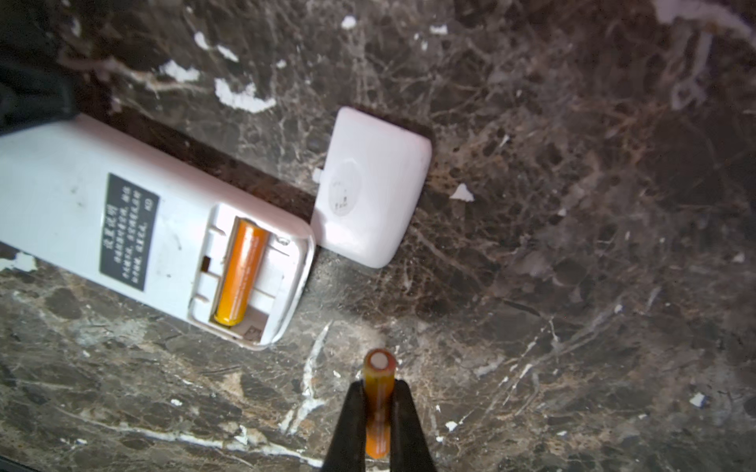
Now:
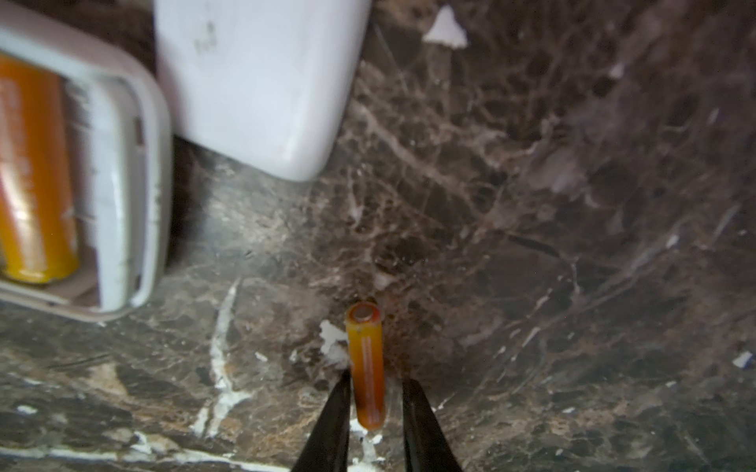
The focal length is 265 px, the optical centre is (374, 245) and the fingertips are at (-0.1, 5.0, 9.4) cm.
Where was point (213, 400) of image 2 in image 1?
[299, 404]
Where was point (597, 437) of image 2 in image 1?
[590, 461]
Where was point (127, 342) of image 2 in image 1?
[253, 358]
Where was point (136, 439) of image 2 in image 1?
[239, 431]
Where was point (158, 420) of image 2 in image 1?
[258, 417]
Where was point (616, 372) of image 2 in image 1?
[595, 403]
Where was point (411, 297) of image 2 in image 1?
[440, 337]
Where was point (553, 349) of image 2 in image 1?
[543, 381]
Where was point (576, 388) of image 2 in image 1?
[565, 414]
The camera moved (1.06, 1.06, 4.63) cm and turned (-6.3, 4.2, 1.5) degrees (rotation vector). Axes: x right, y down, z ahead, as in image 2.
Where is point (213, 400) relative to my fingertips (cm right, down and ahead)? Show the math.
Match in image 1: (299, 404)
Lens distortion: small
Corrected for the turn = (299, 404) rotated by (6.3, -4.2, -1.5) degrees = (286, 372)
Shift in x = 286 − 213 = 73 px
Pixels from centre = 286 − 374 = -88 px
Depth = (focal length × move right − pixels from centre × move ahead) ÷ shift = (265 × 1.06 − (-88) × 4.63) ÷ 73 = (280.9 − (-407.44)) ÷ 73 = 688.34 ÷ 73 = 9.4 cm
Right of the camera ≈ -5.8 cm
Down from the camera ≈ 5.2 cm
Offset = (right, down, depth) − fingertips = (-5.8, 5.2, 9.4) − (-0.1, 5.0, 9.4) = (-5.7, 0.2, 0.0) cm
Is that point where the fingertips would close? no
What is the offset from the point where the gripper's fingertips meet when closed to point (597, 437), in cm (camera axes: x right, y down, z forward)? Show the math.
Match in image 1: (590, 461)
Lens distortion: small
Corrected for the turn = (590, 461) rotated by (6.3, -4.2, -1.5) degrees = (550, 402)
Shift in x = 550 − 597 = -47 px
Pixels from centre = 550 − 374 = 176 px
Depth = (focal length × move right − pixels from centre × move ahead) ÷ shift = (265 × 1.06 − 176 × 4.63) ÷ (-47) = (280.9 − 814.88) ÷ (-47) = -533.98 ÷ (-47) = 11.4 cm
Right of the camera ≈ 9.7 cm
Down from the camera ≈ 7.8 cm
Offset = (right, down, depth) − fingertips = (9.7, 7.8, 11.4) − (-0.1, 5.0, 9.4) = (9.8, 2.8, 2.0) cm
Is that point where the fingertips would close? no
